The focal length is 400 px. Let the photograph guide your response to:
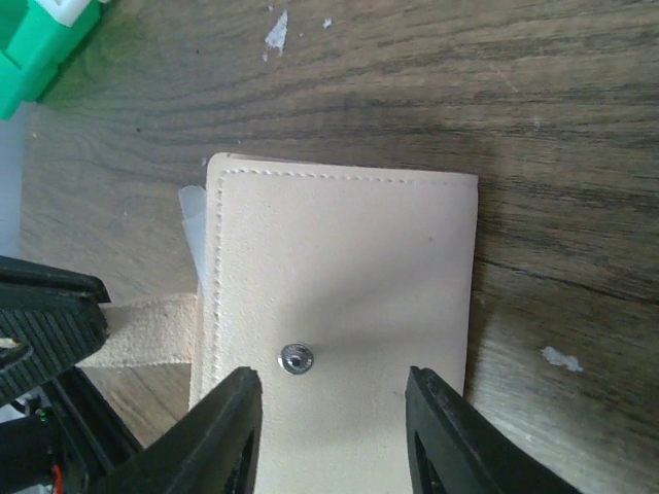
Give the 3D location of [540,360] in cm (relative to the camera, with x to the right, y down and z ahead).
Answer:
(5.7, 3.0, 10.7)

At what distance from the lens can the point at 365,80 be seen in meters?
0.147

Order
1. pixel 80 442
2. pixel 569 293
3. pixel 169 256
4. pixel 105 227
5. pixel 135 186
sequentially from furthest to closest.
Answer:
1. pixel 80 442
2. pixel 105 227
3. pixel 135 186
4. pixel 169 256
5. pixel 569 293

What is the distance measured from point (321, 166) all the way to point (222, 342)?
0.177 ft

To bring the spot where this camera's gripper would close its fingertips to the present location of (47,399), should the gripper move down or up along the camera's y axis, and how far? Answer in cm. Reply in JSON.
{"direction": "down", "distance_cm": 11.5}

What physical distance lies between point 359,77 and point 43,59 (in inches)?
13.47

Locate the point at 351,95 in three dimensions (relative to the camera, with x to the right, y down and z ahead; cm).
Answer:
(0.9, -5.7, 15.1)

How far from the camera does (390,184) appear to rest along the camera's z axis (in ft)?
0.357

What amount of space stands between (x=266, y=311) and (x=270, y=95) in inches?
4.53

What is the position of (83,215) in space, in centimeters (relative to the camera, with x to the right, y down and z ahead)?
(-21.8, -2.8, 35.7)

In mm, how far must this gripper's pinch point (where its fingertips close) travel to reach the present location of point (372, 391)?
20

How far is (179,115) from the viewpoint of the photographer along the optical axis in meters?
0.240

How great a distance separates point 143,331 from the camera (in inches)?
4.39

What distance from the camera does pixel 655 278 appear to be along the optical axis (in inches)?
3.57

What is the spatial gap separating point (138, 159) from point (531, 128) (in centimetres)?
25.6

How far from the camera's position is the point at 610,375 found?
0.096 metres

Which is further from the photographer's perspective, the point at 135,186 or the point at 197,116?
the point at 135,186

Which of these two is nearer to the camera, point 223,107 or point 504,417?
point 504,417

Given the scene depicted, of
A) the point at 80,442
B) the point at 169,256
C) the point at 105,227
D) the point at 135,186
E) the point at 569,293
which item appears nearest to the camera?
the point at 569,293

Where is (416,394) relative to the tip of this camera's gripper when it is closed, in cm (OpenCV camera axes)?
(1.8, -0.3, -0.9)

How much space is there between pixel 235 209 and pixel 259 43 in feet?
0.391

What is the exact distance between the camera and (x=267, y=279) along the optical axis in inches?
4.20

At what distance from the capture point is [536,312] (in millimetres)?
107

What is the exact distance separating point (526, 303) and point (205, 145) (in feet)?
0.587

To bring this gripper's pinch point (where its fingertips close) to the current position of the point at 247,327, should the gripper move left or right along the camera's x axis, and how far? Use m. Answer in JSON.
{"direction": "left", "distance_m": 0.023}

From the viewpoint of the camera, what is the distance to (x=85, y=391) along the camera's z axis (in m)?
0.363
